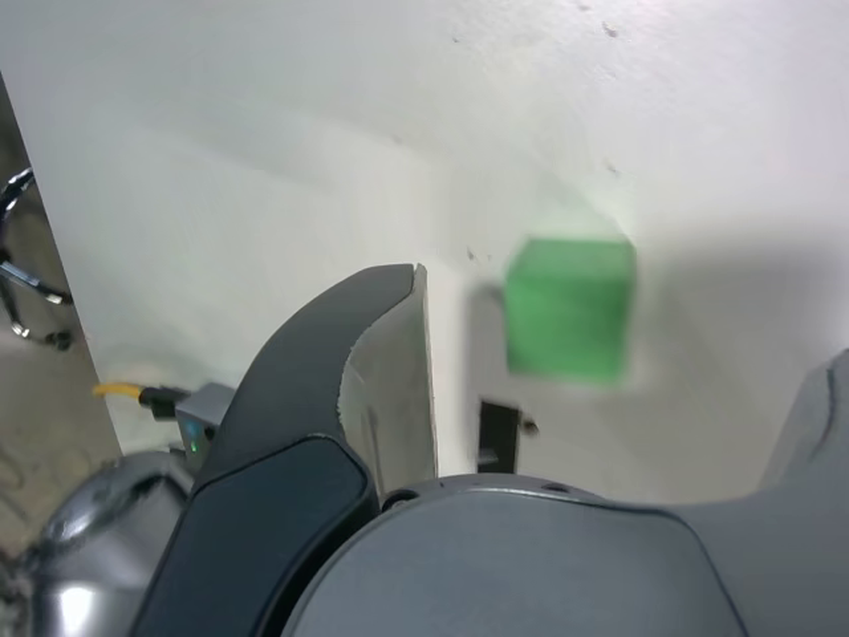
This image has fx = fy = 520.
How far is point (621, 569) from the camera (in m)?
0.05
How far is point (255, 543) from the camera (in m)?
0.06
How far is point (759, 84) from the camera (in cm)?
16.0
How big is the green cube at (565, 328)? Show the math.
Real size: about 5.5 cm
Edges: (561, 378), (573, 237)
Size in pixels = sqrt((573 - 561)^2 + (378 - 237)^2) = 142 px
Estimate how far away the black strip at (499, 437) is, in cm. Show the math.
Real size: about 1.8 cm
Edges: (479, 436), (516, 439)
Size in pixels = sqrt((516 - 479)^2 + (439 - 436)^2) = 37 px
Distance = focal length * real size / size in pixels = 520 * 1.8 / 37 = 25.3 cm
